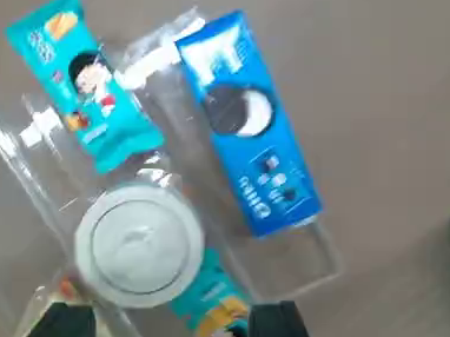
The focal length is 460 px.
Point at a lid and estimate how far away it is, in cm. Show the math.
Position in the image: (138, 238)
Edges: (75, 245), (203, 245)
Apparent size = 203 - 75 = 128 px
Real size ~ 7.9 cm
Depth = focal length * real size / apparent size = 460 * 7.9 / 128 = 28.4 cm
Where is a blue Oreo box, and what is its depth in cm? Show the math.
Position in the image: (227, 74)
Edges: (207, 24), (288, 225)
Apparent size = sqrt((288 - 207)**2 + (225 - 24)**2) = 217 px
Real size ~ 17.2 cm
Depth = focal length * real size / apparent size = 460 * 17.2 / 217 = 36.5 cm
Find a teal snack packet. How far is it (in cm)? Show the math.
Position in the image: (54, 41)
Edges: (38, 9), (128, 157)
Apparent size = sqrt((128 - 38)**2 + (157 - 9)**2) = 173 px
Real size ~ 11.8 cm
Depth = focal length * real size / apparent size = 460 * 11.8 / 173 = 31.4 cm
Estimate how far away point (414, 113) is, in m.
0.45
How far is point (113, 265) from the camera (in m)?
0.28
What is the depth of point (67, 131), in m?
0.44
